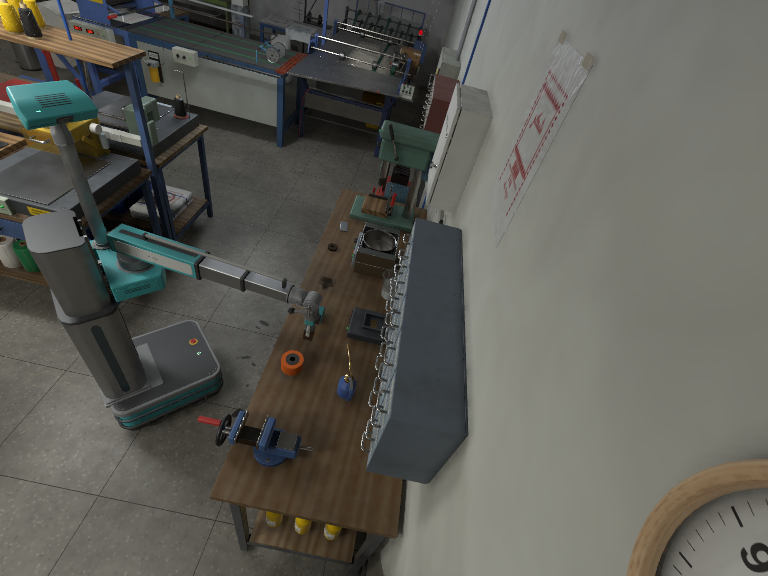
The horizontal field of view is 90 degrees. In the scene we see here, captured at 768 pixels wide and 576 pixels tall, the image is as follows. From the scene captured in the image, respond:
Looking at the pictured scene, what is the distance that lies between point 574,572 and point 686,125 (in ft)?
1.848

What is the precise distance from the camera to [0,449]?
198.9 centimetres

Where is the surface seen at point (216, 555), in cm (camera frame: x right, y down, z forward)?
(-82.0, 130.9, 186.4)

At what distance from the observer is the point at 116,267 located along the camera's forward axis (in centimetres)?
167.4

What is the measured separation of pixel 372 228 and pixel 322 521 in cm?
153.6

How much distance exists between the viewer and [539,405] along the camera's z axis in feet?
2.111

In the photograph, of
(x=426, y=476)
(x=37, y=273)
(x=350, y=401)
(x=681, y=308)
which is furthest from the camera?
(x=37, y=273)

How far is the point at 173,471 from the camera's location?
2080mm

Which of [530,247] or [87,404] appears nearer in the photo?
[530,247]

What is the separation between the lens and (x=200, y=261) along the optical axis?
1.590 meters

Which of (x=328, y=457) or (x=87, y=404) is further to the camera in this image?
(x=87, y=404)

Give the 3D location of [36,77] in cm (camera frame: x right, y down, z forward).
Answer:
(-444.2, -269.1, 486.9)

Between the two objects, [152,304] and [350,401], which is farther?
[152,304]

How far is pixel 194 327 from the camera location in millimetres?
2432

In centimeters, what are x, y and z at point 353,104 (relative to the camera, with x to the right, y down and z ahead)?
(-38.5, -231.6, 480.7)

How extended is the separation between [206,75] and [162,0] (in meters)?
4.117

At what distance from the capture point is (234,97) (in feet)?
14.886

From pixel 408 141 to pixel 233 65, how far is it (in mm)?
3136

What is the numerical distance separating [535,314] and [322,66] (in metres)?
4.931

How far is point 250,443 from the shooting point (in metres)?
1.379

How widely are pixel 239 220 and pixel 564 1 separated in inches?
128.99

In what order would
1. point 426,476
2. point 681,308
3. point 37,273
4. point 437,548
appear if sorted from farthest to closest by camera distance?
1. point 37,273
2. point 426,476
3. point 437,548
4. point 681,308

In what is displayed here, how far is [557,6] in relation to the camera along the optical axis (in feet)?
3.484
